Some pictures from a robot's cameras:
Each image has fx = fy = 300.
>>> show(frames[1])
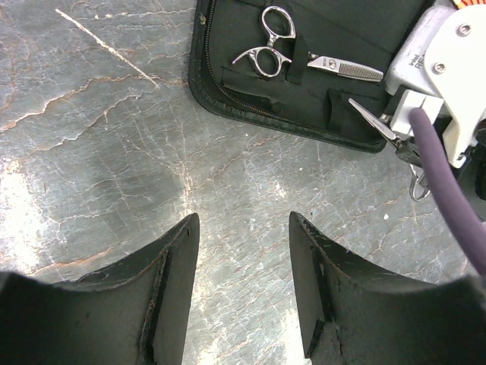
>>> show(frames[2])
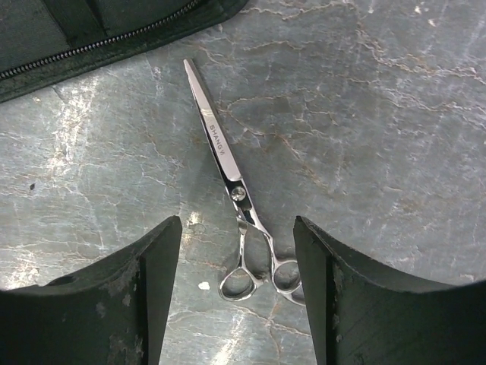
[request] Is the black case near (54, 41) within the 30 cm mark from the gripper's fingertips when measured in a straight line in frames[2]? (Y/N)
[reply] Y
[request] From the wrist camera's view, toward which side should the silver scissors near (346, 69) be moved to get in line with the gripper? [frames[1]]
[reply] left
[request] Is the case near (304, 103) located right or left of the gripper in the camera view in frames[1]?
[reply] right
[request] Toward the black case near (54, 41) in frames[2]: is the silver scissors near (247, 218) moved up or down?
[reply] up
